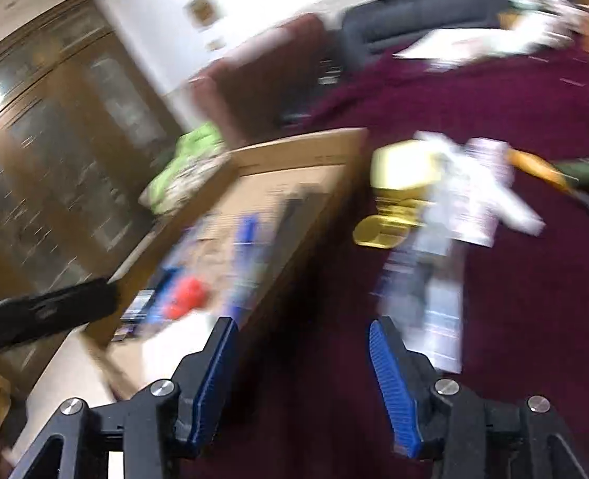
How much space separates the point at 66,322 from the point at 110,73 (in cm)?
344.0

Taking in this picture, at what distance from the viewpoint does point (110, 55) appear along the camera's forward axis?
248.8cm

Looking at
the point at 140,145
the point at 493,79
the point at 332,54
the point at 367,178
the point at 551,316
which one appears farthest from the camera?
the point at 140,145

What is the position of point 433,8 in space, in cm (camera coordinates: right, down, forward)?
(63.4, -107.8, 111.3)

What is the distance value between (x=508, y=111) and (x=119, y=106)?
3344 mm

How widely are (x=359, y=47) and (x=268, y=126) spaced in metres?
0.66

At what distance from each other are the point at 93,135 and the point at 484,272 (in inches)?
129.56

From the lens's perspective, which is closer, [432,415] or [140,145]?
[432,415]

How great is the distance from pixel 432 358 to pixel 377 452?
55 millimetres

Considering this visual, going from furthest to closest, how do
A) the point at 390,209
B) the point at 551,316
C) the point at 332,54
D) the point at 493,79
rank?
1. the point at 332,54
2. the point at 493,79
3. the point at 390,209
4. the point at 551,316

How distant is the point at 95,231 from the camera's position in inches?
104.71

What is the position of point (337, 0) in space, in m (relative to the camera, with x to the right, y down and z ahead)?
(0.247, -1.441, 1.548)

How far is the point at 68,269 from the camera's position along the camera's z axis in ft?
8.10

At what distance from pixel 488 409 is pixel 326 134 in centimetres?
30.2

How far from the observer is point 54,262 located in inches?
93.30

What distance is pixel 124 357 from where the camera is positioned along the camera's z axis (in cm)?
26.8

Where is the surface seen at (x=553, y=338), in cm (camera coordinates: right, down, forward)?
(13.1, 5.1, 11.9)

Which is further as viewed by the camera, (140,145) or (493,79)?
(140,145)

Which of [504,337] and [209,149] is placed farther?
[209,149]

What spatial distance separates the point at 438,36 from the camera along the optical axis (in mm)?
561

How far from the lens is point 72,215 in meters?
2.48

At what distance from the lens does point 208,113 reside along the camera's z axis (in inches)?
54.28

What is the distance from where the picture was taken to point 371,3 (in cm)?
134.7
